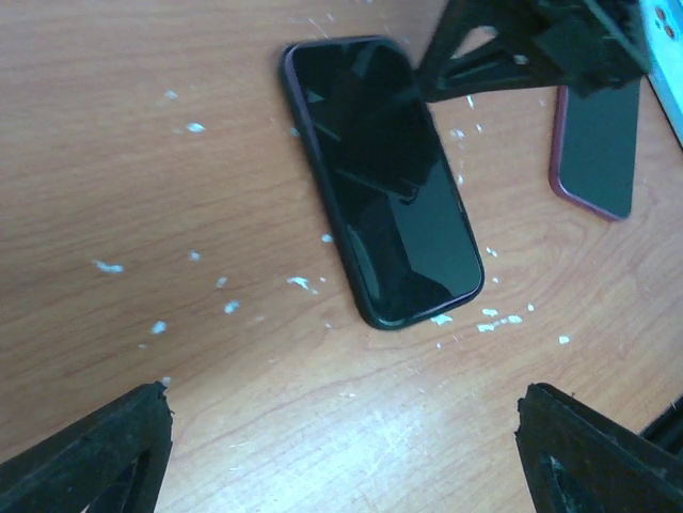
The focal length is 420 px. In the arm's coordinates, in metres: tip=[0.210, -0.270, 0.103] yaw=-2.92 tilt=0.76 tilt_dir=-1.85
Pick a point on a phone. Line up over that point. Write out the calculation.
Phone: at (401, 230)
Going straight down, the gripper lands at: (252, 382)
Offset right in the image ≈ 0.071 m
Offset up in the image ≈ 0.074 m
Image right, in the arm's axes = (cos(yaw), sin(yaw)) = (cos(-2.92), sin(-2.92)) = (-0.976, -0.220)
Image up, in the arm's axes = (-sin(yaw), cos(yaw)) = (0.220, -0.976)
Move = offset right * image right + offset up * image up = 0.071 * (-0.976, -0.220) + 0.074 * (0.220, -0.976) = (-0.053, -0.088) m
New position = tip + move = (0.210, -0.270) + (-0.053, -0.088) = (0.157, -0.358) m
Length of the move = sqrt((-0.053)^2 + (-0.088)^2) = 0.103 m
Lined up before the move (within 0.02 m)? 0.103 >= 0.02, so no
